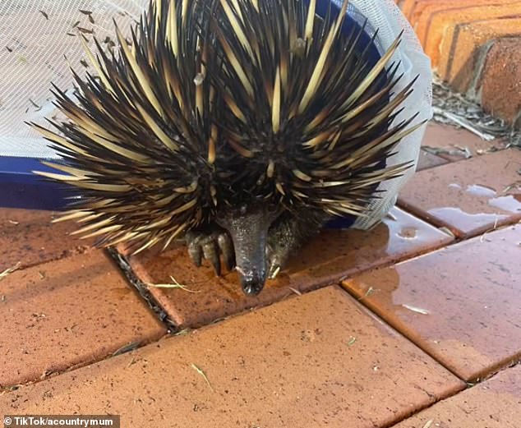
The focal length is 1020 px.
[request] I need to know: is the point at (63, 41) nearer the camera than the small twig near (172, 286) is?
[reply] no
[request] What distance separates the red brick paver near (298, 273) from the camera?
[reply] 71.9 cm
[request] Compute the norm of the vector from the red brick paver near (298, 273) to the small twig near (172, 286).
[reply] 8.9 cm
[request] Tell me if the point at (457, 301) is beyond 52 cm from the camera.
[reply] yes
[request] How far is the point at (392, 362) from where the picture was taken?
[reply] 62.8 cm
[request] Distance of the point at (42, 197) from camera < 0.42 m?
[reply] no
